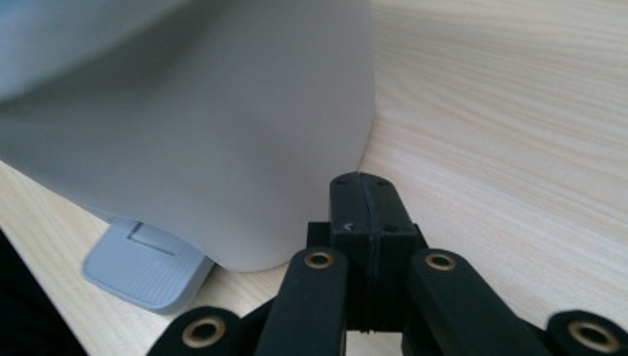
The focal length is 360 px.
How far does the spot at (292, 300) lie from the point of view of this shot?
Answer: 2.4 in
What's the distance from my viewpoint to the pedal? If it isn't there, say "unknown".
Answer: 7.2 in
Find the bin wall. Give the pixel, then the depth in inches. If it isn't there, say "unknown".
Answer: (221, 142), 4.6 in
